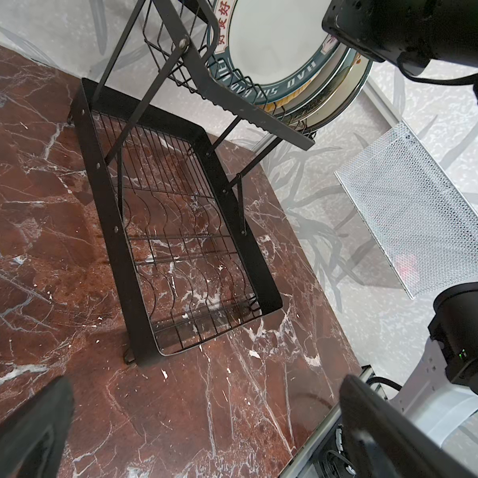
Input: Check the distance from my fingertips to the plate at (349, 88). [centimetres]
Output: 40.3
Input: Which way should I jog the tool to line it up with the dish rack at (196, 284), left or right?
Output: left
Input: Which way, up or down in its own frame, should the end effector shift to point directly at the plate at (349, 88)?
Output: up
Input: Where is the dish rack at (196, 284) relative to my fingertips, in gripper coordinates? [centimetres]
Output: 1.7 left, then 19.0 down, then 31.9 forward
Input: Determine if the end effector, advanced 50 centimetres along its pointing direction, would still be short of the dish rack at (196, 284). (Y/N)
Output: N
